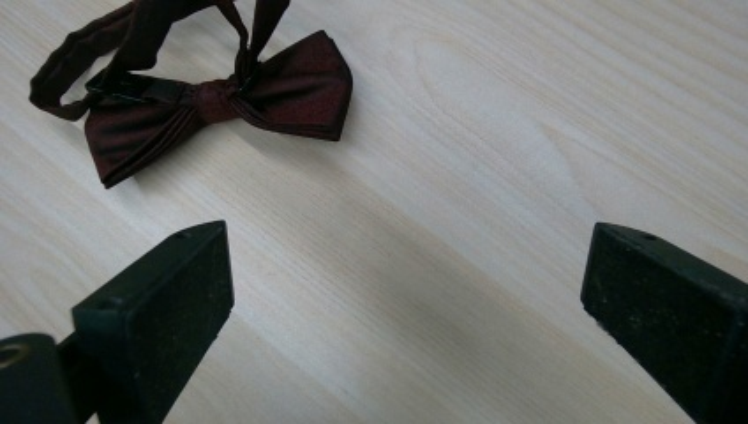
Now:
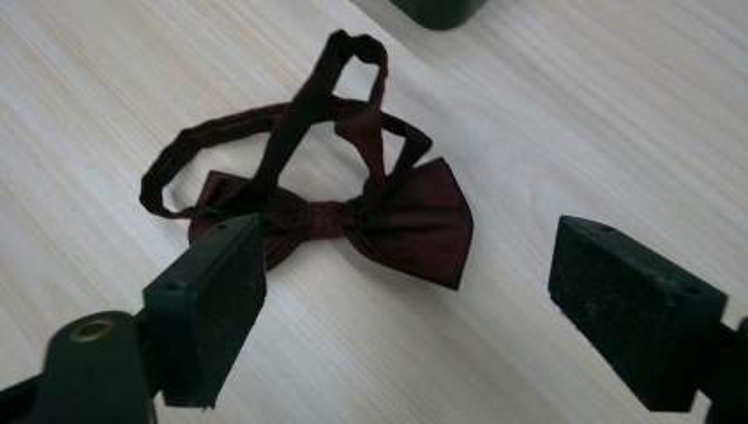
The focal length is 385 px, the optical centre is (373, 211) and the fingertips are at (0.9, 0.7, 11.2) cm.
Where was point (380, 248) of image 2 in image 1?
[266, 114]
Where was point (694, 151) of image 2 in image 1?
out of view
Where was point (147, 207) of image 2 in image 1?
[38, 106]
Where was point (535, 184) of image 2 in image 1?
[418, 49]
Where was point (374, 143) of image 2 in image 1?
[231, 5]
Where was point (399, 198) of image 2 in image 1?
[281, 68]
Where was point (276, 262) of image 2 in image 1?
[170, 144]
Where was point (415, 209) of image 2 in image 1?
[297, 75]
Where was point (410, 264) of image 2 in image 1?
[291, 120]
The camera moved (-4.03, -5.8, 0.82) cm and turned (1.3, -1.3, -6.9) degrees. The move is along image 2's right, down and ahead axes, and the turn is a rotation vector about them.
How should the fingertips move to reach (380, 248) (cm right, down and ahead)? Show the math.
Match in image 1: (266, 114)
Lens distortion: small
With the camera's turn undone = (266, 114) rotated by (-1.3, 1.3, 6.9) degrees = (288, 112)
Parallax in y = 112 − 248 = -136 px
Pixels from centre = 112 − 211 = -99 px
Depth = (focal length × move down − pixels from centre × move ahead) ÷ parallax = (385 × (-5.8) − (-99) × 0.82) ÷ (-136) = (-2233 − (-81.18)) ÷ (-136) = -2151.82 ÷ (-136) = 15.8 cm
Right of the camera = (x − centre x) × depth ÷ focal length = (380 − 373) × 15.8 ÷ 385 = 0.3 cm
Down from the camera = (y − centre y) × depth ÷ focal length = (248 − 211) × 15.8 ÷ 385 = 1.5 cm
Offset = (right, down, depth) − fingertips = (0.3, 1.5, 15.8) − (0.9, 0.7, 11.2) = (-0.6, 0.8, 4.6) cm
Is that point where the fingertips would close? no
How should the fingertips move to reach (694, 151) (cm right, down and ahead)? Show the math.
Match in image 1: out of view, so can't triangulate
Estimated depth ≈ 17.4 cm
Right of the camera ≈ 14.7 cm
Down from the camera ≈ -2.8 cm
Offset = (right, down, depth) − fingertips = (14.7, -2.8, 17.4) − (0.9, 0.7, 11.2) = (13.8, -3.5, 6.2) cm
Is that point where the fingertips would close? no
